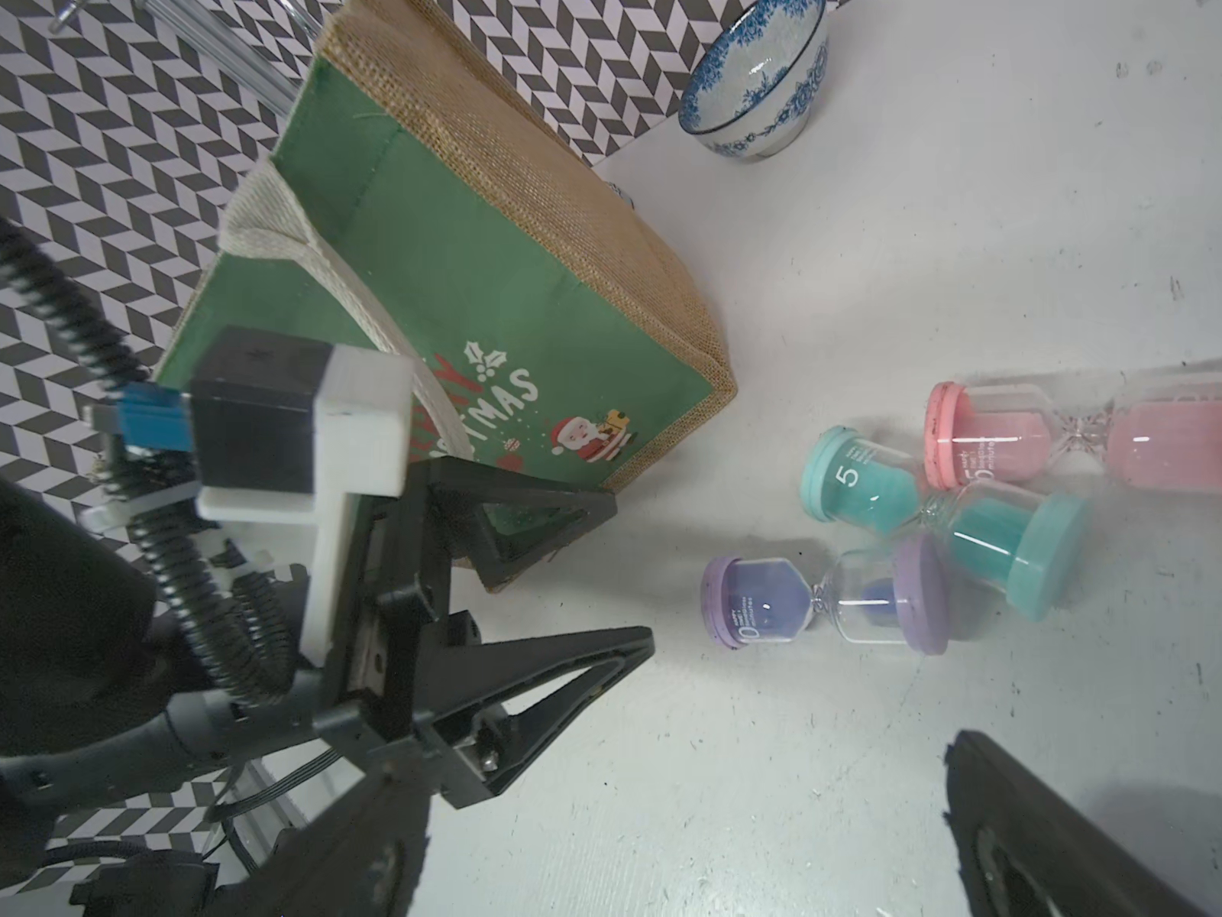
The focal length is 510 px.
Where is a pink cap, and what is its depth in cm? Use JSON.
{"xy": [946, 393], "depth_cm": 21.4}
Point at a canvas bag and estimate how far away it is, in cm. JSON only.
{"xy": [421, 231], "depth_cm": 22.0}
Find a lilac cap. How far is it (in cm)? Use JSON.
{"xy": [920, 590], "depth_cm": 19.0}
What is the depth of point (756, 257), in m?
0.372
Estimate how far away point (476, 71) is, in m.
0.259
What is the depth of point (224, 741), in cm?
16.9
